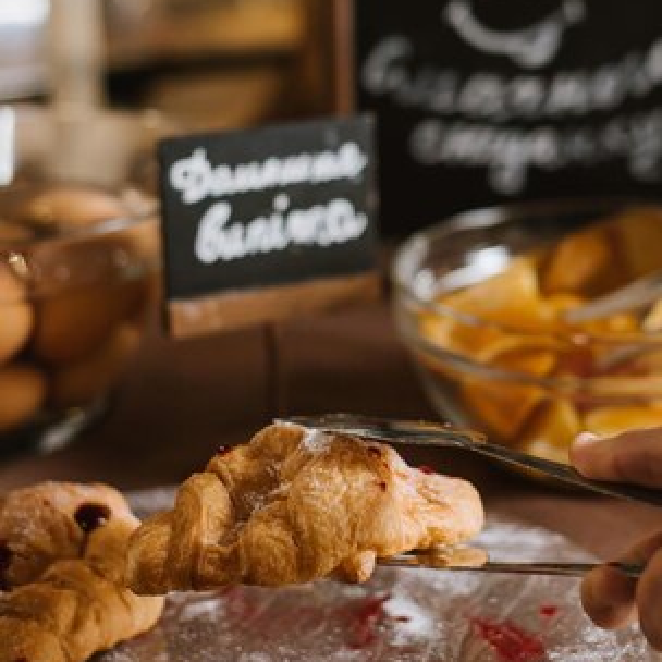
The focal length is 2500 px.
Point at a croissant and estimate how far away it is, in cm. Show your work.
Location: (297, 515)
Opposite edges: (131, 541), (471, 488)
Apparent size = sqrt((471 - 131)^2 + (541 - 488)^2) = 344 px
Actual size ≈ 12.6 cm
Distance = focal length * actual size / apparent size = 2500 * 12.6 / 344 = 91.6 cm
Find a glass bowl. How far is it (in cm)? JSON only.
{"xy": [549, 358], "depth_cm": 109.2}
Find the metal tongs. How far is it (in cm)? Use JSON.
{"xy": [512, 460], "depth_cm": 88.6}
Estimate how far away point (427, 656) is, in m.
0.975
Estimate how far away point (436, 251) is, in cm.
123.4
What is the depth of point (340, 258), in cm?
114.7
